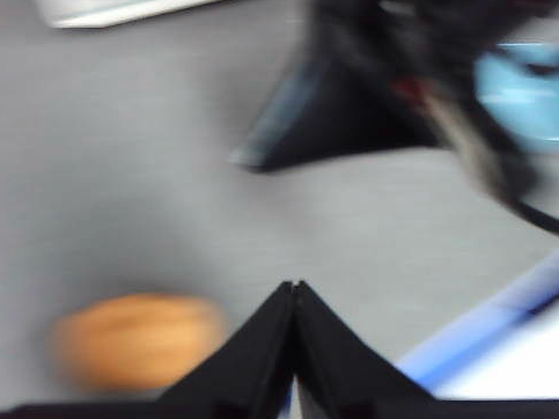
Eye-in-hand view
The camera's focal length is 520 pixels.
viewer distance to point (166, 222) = 0.44 m
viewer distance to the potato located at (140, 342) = 0.36 m
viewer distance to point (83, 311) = 0.40 m
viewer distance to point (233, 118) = 0.49 m
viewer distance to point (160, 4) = 0.51 m
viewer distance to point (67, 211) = 0.43 m
